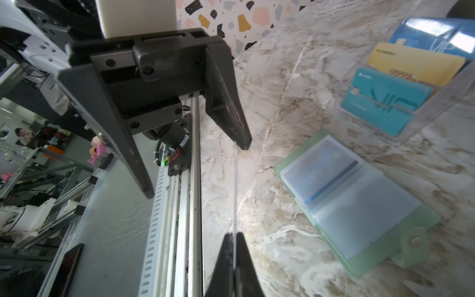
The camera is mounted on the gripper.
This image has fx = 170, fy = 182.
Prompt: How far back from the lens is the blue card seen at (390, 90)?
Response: 0.211 m

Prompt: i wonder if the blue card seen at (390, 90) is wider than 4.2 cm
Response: yes

